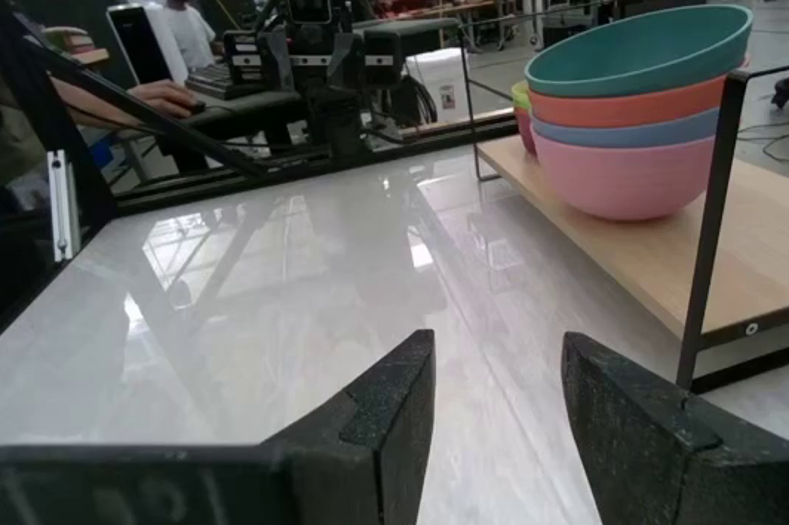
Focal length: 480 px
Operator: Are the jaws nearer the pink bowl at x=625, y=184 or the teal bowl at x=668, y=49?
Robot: the pink bowl
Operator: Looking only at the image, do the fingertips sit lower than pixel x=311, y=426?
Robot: no
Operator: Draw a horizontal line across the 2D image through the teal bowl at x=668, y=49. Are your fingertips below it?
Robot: yes
